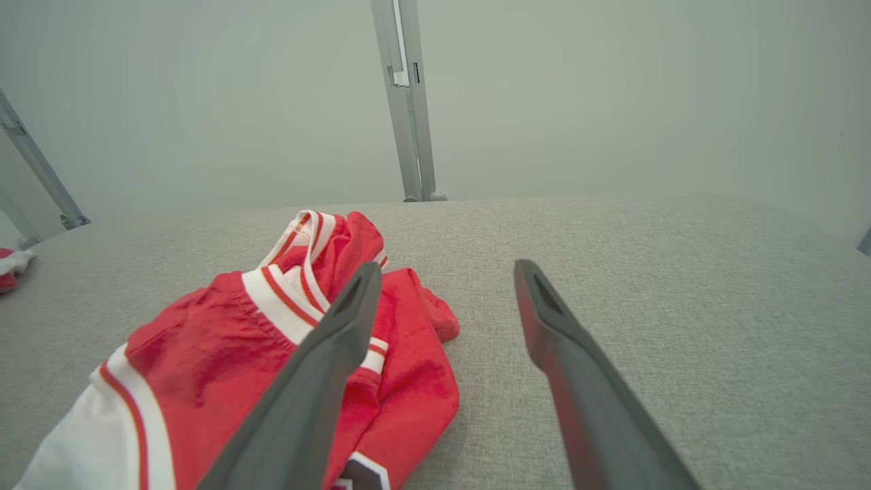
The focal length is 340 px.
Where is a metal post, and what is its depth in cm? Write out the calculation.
Location: (407, 101)
Endpoints: (388, 103), (427, 97)
Apparent size = sqrt((427 - 388)^2 + (103 - 97)^2) = 39 px
Physical size: about 7.8 cm
Depth = focal length * physical size / apparent size = 340 * 7.8 / 39 = 68.0 cm
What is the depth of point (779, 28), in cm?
50.6
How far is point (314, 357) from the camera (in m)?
0.071
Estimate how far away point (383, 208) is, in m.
0.433
